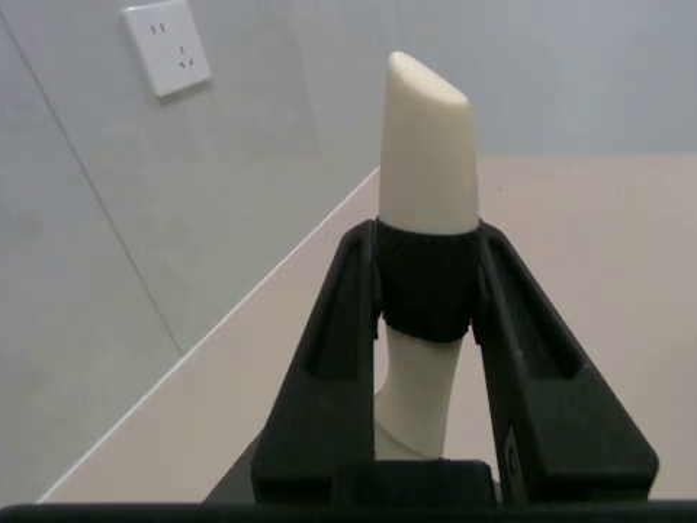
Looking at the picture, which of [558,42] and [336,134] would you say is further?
[558,42]

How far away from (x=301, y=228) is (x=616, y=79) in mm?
1456

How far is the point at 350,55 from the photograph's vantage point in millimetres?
781

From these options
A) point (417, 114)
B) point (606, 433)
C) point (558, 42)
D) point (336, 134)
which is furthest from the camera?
point (558, 42)

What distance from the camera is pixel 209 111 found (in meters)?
0.531

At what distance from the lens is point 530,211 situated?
27.10 inches

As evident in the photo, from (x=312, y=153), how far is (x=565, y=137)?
137.9cm

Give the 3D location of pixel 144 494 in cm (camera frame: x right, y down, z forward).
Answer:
(-17.3, 19.9, 41.5)

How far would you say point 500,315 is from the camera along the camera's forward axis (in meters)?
0.091

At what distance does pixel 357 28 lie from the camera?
78.7 centimetres

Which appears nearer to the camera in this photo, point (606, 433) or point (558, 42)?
point (606, 433)

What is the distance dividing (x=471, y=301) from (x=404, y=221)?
2.5 centimetres

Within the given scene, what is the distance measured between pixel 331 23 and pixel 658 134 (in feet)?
4.997

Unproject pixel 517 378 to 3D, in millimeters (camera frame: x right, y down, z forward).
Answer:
(28, 20, 77)

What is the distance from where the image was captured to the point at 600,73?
159.1 cm

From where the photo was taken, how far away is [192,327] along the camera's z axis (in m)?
0.545

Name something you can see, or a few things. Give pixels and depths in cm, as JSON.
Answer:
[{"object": "cream-white plastic utensil handle", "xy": [426, 138], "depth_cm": 9.6}, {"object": "beige table", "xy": [654, 262], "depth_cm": 52.0}]

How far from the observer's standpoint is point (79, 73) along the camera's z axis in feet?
1.346
